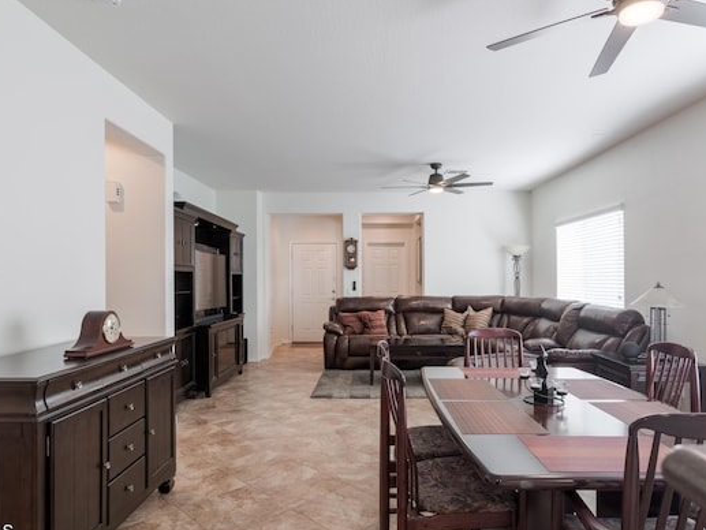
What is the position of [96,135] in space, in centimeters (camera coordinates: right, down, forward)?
(-166, -84, 270)

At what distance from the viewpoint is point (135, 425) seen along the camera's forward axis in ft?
7.32

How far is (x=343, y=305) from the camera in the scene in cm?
653

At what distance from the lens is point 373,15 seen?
2.22 m

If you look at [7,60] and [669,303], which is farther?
[669,303]

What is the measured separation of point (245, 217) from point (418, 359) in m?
3.49

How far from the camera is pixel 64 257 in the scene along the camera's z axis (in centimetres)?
242

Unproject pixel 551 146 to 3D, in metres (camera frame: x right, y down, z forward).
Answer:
(2.17, -1.29, 4.56)

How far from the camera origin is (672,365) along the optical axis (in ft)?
7.25

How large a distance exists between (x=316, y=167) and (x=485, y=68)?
2871mm

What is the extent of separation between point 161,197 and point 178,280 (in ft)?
4.16

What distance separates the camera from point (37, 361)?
185 centimetres

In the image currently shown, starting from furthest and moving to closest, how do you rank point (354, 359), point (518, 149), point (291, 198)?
point (291, 198) > point (354, 359) > point (518, 149)

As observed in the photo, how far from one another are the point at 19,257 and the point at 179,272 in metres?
2.36

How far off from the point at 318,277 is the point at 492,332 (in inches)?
218

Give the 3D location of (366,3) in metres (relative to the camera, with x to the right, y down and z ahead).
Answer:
(0.07, -1.33, 2.12)

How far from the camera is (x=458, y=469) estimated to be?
186cm

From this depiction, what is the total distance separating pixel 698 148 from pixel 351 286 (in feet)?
16.0

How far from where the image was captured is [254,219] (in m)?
6.64

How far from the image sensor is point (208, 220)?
4.93 meters

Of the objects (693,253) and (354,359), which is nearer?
(693,253)

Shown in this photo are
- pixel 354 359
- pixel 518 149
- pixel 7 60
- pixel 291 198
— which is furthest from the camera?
pixel 291 198

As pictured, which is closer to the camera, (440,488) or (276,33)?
(440,488)
